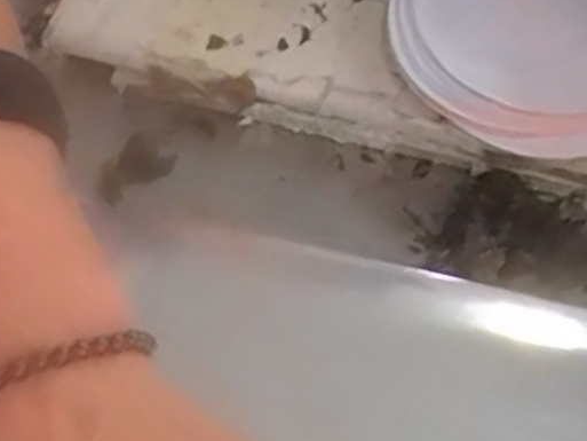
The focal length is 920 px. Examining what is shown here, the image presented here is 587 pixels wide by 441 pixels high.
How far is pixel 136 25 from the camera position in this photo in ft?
1.45

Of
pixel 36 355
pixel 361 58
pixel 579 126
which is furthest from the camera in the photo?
pixel 361 58

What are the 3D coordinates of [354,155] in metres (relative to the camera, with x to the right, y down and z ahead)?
(0.029, -0.031, 0.433)

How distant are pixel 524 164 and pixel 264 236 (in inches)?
4.75

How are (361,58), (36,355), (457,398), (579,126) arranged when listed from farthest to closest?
1. (361,58)
2. (579,126)
3. (457,398)
4. (36,355)

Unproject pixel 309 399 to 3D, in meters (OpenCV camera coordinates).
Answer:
(0.006, 0.070, 0.361)

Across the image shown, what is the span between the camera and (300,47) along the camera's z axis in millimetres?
435

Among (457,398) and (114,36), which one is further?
(114,36)

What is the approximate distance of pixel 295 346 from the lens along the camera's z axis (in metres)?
0.36

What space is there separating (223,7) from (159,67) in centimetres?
4.5

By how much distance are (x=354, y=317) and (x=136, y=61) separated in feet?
0.55

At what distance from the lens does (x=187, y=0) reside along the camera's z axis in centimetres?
44.9

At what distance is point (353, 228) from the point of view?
407mm

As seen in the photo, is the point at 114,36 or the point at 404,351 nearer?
the point at 404,351

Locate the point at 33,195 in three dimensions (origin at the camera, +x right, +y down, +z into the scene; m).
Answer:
(-0.075, -0.007, 0.272)

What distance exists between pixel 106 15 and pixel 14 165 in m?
0.20

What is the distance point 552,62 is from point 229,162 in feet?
0.50

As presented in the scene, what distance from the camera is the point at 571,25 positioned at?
408 millimetres

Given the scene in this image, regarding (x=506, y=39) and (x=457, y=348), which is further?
(x=506, y=39)

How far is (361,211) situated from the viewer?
41.2 cm

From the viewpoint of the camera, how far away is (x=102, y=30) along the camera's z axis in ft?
1.46

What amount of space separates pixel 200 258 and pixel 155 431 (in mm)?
143

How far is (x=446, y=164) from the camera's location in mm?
423
